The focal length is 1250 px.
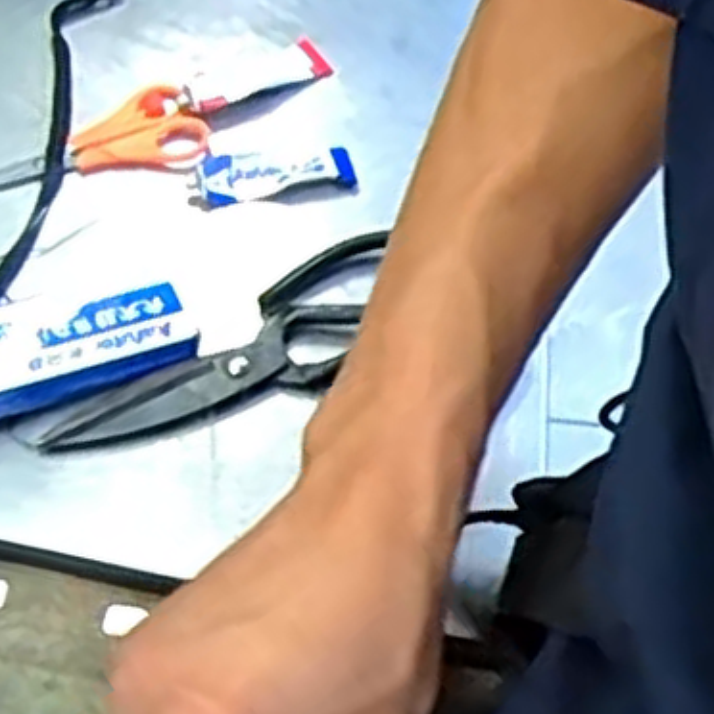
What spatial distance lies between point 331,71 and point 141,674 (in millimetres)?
391

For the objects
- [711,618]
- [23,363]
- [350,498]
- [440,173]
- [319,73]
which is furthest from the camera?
[319,73]

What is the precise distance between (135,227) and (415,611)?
288 mm

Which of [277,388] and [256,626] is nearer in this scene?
[256,626]

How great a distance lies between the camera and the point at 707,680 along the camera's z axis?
0.302 m

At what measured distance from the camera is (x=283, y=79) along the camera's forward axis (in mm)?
628

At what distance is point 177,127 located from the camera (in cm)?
60.6

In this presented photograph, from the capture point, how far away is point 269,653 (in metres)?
0.321

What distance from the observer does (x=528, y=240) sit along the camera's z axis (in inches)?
14.59

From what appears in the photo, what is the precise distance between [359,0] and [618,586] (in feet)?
1.440

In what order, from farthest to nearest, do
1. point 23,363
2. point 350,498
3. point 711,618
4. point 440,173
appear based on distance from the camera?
point 23,363 → point 440,173 → point 350,498 → point 711,618

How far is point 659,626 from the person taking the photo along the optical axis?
0.308m

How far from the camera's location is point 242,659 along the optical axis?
1.045 feet

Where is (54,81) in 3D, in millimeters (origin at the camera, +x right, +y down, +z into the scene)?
(-152, -138, 618)

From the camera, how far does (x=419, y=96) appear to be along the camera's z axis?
632 mm

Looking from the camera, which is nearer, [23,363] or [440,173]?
[440,173]

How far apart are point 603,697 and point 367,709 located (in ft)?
0.267

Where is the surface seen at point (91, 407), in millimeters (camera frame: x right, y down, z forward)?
(-109, 21, 510)

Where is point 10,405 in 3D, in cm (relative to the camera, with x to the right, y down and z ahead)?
(-13.8, 1.9, 49.6)

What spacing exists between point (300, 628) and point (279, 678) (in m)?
0.014

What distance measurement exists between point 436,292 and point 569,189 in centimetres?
5.3

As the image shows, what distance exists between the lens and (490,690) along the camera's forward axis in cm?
41.2
